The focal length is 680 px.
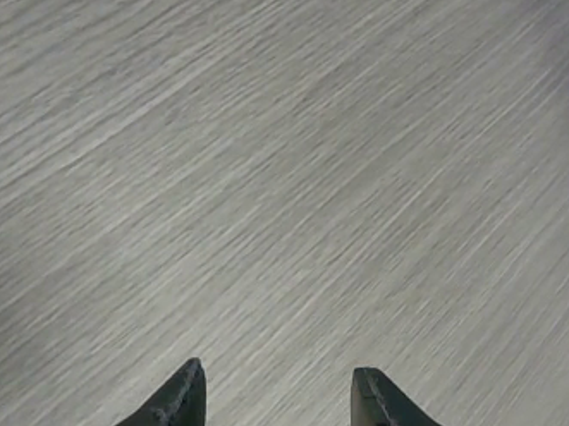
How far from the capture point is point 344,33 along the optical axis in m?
0.264

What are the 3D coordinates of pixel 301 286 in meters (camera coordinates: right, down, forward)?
(0.006, 0.028, 0.252)

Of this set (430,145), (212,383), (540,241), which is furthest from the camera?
(540,241)

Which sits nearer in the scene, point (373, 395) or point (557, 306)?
point (373, 395)

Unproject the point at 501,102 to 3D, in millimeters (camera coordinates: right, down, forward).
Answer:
(103, -52, 325)

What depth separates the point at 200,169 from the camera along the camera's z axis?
22.6 centimetres

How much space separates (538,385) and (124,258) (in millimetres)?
247

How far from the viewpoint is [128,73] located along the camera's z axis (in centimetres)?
21.0

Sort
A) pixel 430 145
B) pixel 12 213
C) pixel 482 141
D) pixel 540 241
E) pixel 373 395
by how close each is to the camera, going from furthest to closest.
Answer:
pixel 540 241 > pixel 482 141 > pixel 430 145 > pixel 12 213 > pixel 373 395

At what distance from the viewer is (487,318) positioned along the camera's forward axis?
32.2cm

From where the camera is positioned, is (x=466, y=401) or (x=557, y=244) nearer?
(x=466, y=401)

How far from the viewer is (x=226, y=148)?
9.12 inches

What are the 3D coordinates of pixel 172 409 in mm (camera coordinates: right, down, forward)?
(-19, 33, 110)

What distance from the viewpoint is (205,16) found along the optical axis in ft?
0.745

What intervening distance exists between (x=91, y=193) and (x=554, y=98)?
25.2 cm

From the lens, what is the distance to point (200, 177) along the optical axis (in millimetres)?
226

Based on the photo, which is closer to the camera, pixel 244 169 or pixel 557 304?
pixel 244 169

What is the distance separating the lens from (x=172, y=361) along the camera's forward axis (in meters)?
0.219

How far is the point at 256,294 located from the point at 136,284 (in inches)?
1.82

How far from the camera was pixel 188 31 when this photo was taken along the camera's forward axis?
22.3 cm

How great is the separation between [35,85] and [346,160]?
0.388 feet

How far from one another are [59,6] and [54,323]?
0.090 m

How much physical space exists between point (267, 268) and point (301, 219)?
2.4cm
